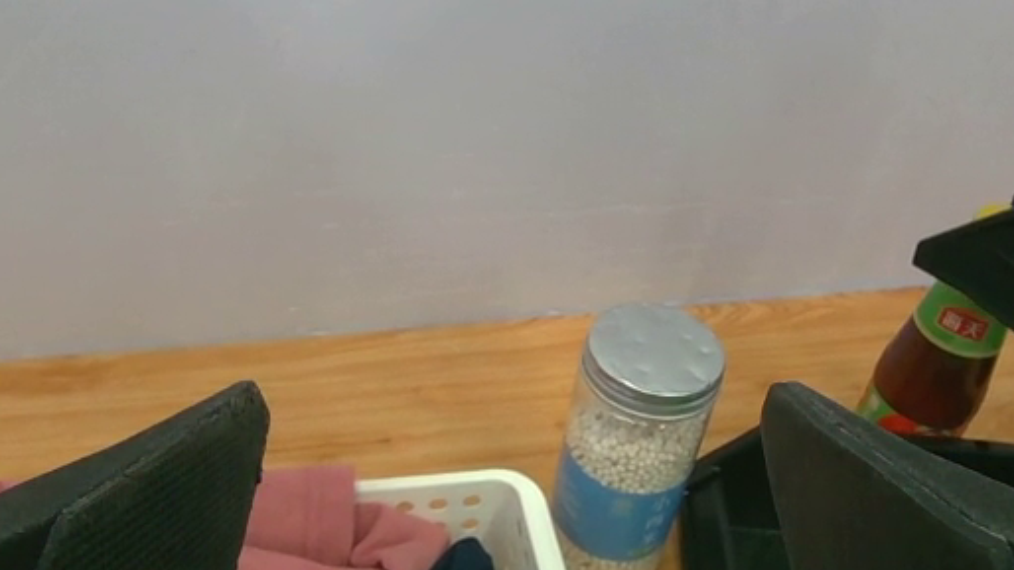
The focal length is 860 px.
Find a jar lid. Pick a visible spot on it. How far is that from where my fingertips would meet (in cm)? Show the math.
Where the fingertips would meet: pixel (518, 391), depth ~ 14.9 cm
Jar lid: pixel (655, 363), depth ~ 34.3 cm
Ahead = object depth - fingertip depth = 34.3 - 14.9 = 19.4 cm
Right of the fingertips ~ 5.4 cm
Down from the fingertips ~ 1.3 cm
Total distance = sqrt(ahead**2 + right**2 + down**2) = sqrt(19.4**2 + 5.4**2 + 1.3**2) = 20.2 cm
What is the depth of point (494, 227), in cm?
53.5
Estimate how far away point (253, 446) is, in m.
0.139
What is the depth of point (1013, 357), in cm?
60.2
